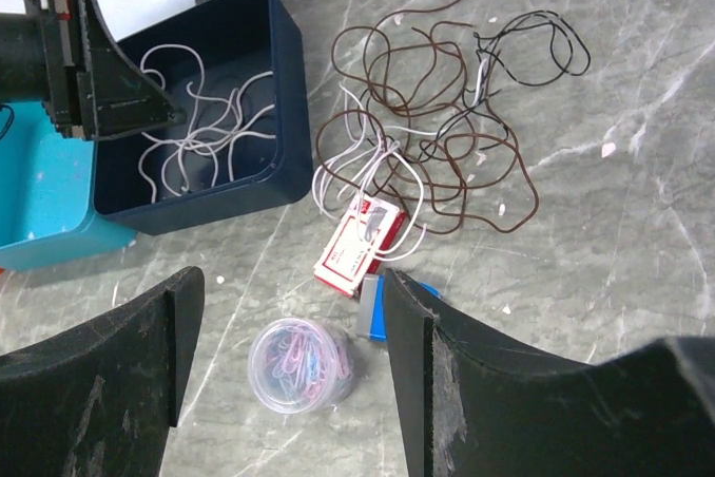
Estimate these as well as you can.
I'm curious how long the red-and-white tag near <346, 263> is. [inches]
Approximately 2.8 inches

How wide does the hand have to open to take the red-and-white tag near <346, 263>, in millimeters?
Approximately 33 millimeters

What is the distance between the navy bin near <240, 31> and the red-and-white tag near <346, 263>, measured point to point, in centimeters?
Approximately 25.7 centimeters

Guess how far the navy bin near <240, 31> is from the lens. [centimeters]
Approximately 43.9 centimeters

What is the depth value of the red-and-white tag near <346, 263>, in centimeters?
Approximately 32.8 centimeters

